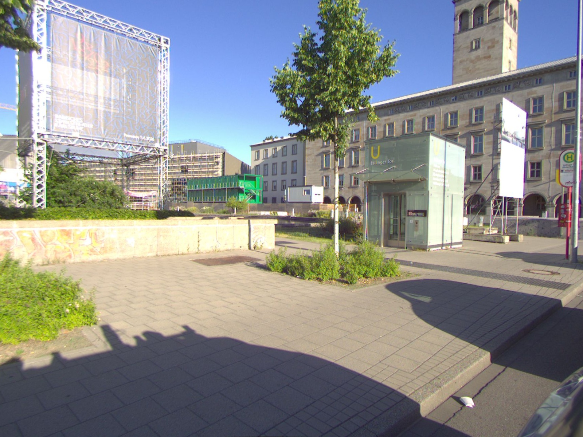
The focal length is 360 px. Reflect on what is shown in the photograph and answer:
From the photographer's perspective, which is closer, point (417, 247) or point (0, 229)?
point (0, 229)

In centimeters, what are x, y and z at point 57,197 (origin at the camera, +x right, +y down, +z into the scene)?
(-894, -78, 1334)

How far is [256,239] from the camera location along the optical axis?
11631mm

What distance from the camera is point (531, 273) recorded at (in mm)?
8911

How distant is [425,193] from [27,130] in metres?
15.7

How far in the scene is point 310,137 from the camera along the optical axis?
8389 mm

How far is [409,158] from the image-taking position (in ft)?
46.2

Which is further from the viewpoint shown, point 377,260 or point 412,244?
point 412,244

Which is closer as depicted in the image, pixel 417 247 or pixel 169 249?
pixel 169 249

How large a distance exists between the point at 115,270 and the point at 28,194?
11323 mm

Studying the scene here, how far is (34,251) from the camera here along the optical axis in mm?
7355

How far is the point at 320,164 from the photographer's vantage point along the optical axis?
75744mm

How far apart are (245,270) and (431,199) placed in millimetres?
8553

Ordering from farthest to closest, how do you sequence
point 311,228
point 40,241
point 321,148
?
point 321,148, point 311,228, point 40,241

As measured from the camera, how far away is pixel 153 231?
917 cm

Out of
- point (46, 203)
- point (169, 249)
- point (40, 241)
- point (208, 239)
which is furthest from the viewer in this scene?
point (46, 203)

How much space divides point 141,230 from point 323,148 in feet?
225

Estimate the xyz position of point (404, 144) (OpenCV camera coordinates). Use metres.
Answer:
(4.33, -2.75, 14.20)

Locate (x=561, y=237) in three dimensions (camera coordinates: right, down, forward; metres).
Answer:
(16.43, 1.13, 23.07)

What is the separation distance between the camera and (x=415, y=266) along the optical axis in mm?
9357

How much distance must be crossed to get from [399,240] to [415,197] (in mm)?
1860

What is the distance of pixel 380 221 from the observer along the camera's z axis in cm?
1527

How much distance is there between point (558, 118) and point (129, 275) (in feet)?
187
